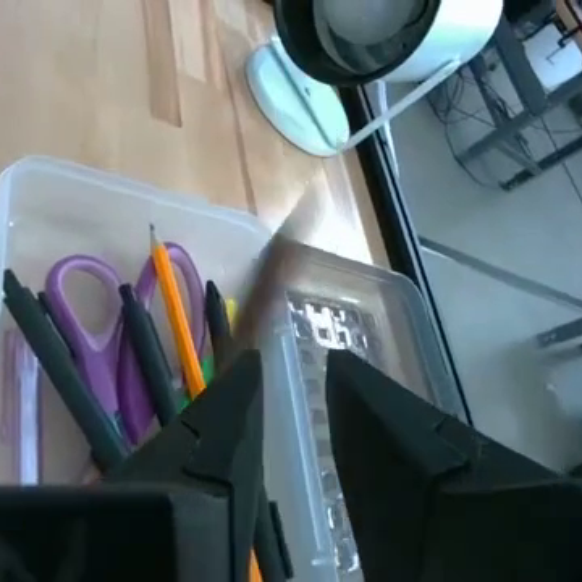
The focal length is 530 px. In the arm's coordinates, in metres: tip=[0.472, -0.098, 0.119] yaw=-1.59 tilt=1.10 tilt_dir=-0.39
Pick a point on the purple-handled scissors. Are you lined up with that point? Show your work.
Purple-handled scissors: at (102, 350)
Spot straight below the gripper: (82, 502)
Gap right in the picture: about -0.006 m (measured parallel to the ground, though from here the point appears right of the landing spot)
Gap up in the picture: about 0.058 m
Picture right, in the arm's axes = (cos(yaw), sin(yaw)) = (cos(-1.59), sin(-1.59)) = (-0.019, -1.000)
Picture up, in the arm's axes = (-sin(yaw), cos(yaw)) = (1.000, -0.019)
Move = gap right * picture right + gap up * picture up = -0.006 * (-0.019, -1.000) + 0.058 * (1.000, -0.019) = (0.058, 0.005) m
New position = tip + move = (0.472, -0.098) + (0.058, 0.005) = (0.530, -0.093) m
Distance to move = sqrt(0.058^2 + 0.005^2) = 0.058 m
Lined up (within 0.02 m)? 0.058 >= 0.02, so no
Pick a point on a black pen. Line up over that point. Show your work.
Black pen: at (49, 346)
Spot straight below the gripper: (82, 502)
Gap right in the picture: about -0.028 m
Gap up in the picture: about 0.052 m
Picture right, in the arm's axes = (cos(yaw), sin(yaw)) = (cos(-1.59), sin(-1.59)) = (-0.019, -1.000)
Picture up, in the arm's axes = (-sin(yaw), cos(yaw)) = (1.000, -0.019)
Move = gap right * picture right + gap up * picture up = -0.028 * (-0.019, -1.000) + 0.052 * (1.000, -0.019) = (0.053, 0.027) m
New position = tip + move = (0.472, -0.098) + (0.053, 0.027) = (0.525, -0.071) m
Distance to move = sqrt(0.053^2 + 0.027^2) = 0.059 m
Lined up to begin with (within 0.02 m)? 0.059 >= 0.02, so no
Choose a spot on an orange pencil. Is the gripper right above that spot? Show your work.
Orange pencil: at (164, 264)
Spot straight below the gripper: (82, 502)
Gap right in the picture: about 0.010 m
Gap up in the picture: about 0.102 m
Picture right, in the arm's axes = (cos(yaw), sin(yaw)) = (cos(-1.59), sin(-1.59)) = (-0.019, -1.000)
Picture up, in the arm's axes = (-sin(yaw), cos(yaw)) = (1.000, -0.019)
Move = gap right * picture right + gap up * picture up = 0.010 * (-0.019, -1.000) + 0.102 * (1.000, -0.019) = (0.102, -0.012) m
New position = tip + move = (0.472, -0.098) + (0.102, -0.012) = (0.574, -0.110) m
Distance to move = sqrt(0.102^2 + (-0.012)^2) = 0.103 m
Lined up (within 0.02 m)? 0.103 >= 0.02, so no
